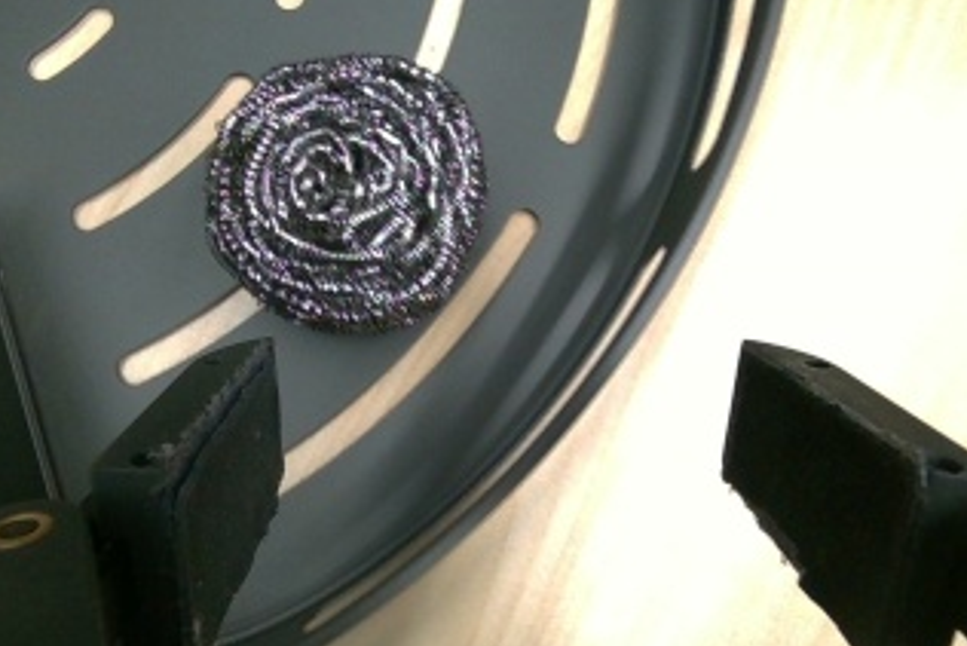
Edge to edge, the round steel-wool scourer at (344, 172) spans 5.5 cm.
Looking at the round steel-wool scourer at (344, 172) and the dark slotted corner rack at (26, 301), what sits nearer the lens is the round steel-wool scourer.
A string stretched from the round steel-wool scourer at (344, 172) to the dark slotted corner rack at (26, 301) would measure 9.6 cm.
